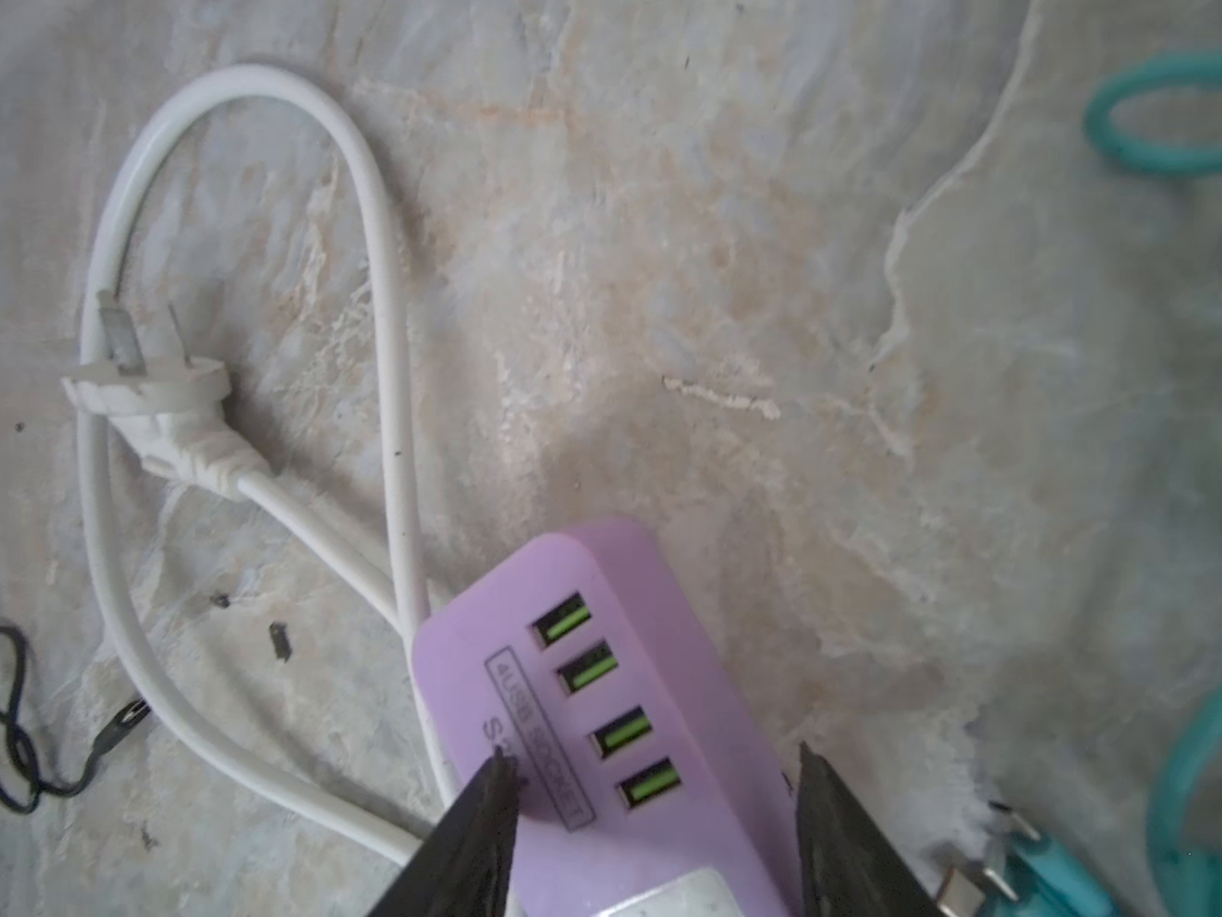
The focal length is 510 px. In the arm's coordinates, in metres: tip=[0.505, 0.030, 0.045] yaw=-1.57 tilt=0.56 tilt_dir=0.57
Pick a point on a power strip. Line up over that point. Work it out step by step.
Power strip: pixel (566, 666)
Going straight down, the gripper lands at: (647, 789)
Error right in the picture ≈ -0.014 m
Error up in the picture ≈ 0.021 m
Picture right, in the arm's axes = (cos(yaw), sin(yaw)) = (cos(-1.57), sin(-1.57)) = (0.001, -1.000)
Picture up, in the arm's axes = (-sin(yaw), cos(yaw)) = (1.000, 0.001)
Move = error right × picture right + error up × picture up = -0.014 × (0.001, -1.000) + 0.021 × (1.000, 0.001) = (0.021, 0.014) m
New position = tip + move = (0.505, 0.030) + (0.021, 0.014) = (0.526, 0.044) m
Distance to move = √(0.021² + 0.014²) = 0.025 m
Lined up before moving (within 0.02 m)? 0.025 ≥ 0.02, so no
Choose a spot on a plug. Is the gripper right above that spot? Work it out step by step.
Plug: pixel (158, 399)
Going straight down, the gripper lands at: (647, 789)
Error right in the picture ≈ -0.143 m
Error up in the picture ≈ 0.076 m
Picture right, in the arm's axes = (cos(yaw), sin(yaw)) = (cos(-1.57), sin(-1.57)) = (0.001, -1.000)
Picture up, in the arm's axes = (-sin(yaw), cos(yaw)) = (1.000, 0.001)
Move = error right × picture right + error up × picture up = -0.143 × (0.001, -1.000) + 0.076 × (1.000, 0.001) = (0.076, 0.143) m
New position = tip + move = (0.505, 0.030) + (0.076, 0.143) = (0.581, 0.173) m
Distance to move = √(0.076² + 0.143²) = 0.162 m
Lined up (within 0.02 m)? 0.162 ≥ 0.02, so no
